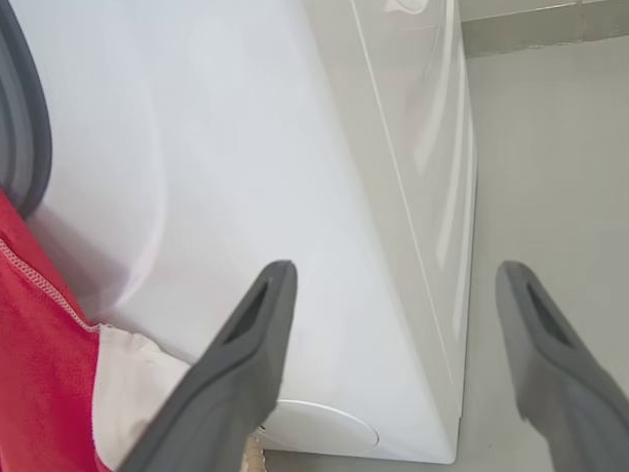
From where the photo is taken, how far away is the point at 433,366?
33.8 centimetres

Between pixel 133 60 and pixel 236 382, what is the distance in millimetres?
165

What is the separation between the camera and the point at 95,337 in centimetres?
33.5

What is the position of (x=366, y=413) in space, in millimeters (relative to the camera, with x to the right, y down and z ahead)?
(39, 132, 370)

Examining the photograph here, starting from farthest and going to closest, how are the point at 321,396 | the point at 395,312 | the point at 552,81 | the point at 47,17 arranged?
the point at 552,81 → the point at 321,396 → the point at 395,312 → the point at 47,17

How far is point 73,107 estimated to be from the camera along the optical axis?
247 millimetres

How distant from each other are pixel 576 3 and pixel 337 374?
0.871m

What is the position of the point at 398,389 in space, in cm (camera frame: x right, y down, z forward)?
(5.6, 10.4, 33.2)

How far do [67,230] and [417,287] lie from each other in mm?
214

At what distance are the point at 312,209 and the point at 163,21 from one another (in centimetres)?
9.4

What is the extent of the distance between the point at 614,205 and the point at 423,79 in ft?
1.272

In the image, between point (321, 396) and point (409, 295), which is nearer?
point (409, 295)

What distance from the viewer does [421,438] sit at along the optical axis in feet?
1.258

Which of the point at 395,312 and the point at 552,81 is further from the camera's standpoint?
the point at 552,81

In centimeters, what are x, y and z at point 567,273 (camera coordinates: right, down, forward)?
(28.6, 4.3, 53.6)

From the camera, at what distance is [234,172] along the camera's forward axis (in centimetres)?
22.3

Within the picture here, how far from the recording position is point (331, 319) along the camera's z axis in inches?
11.35

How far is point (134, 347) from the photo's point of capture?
13.45 inches

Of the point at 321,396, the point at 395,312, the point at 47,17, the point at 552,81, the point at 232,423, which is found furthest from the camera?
the point at 552,81

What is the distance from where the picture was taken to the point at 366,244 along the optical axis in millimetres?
236

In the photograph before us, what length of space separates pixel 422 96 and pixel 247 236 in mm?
167

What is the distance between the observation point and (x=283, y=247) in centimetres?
25.1

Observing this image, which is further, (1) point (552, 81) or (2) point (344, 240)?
(1) point (552, 81)
